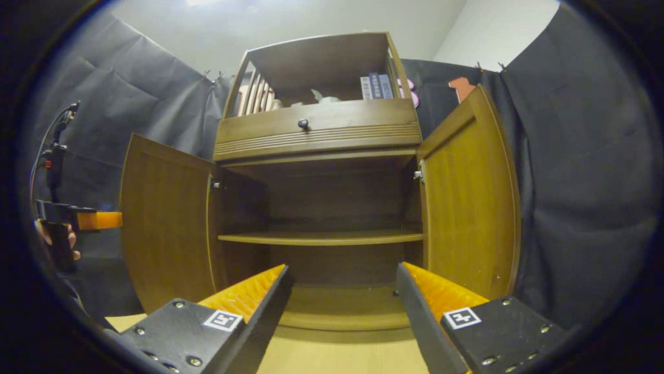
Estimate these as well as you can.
[request] Along the viewing direction, how far away is the cabinet at (322, 201), in mm? Leave out the unit.
[reply] 800
[request] Which is further off, the spot at pixel (416, 314) or the spot at pixel (473, 197)?
[reply] spot at pixel (473, 197)
[request] I'm trying to tell which is farther from the camera, the spot at pixel (470, 187) or the spot at pixel (272, 49).
[reply] spot at pixel (272, 49)
[request] Is the gap between the camera and the spot at pixel (370, 266) smaller than 2000 mm?
[reply] Yes.
[request] Compute the depth of the spot at pixel (271, 41) in camera coordinates. [mm] Leave out the unit.
[reply] 1638
[request] Please report the distance between the lens and the spot at pixel (174, 186). [mm] Leave out the unit.
[reply] 352
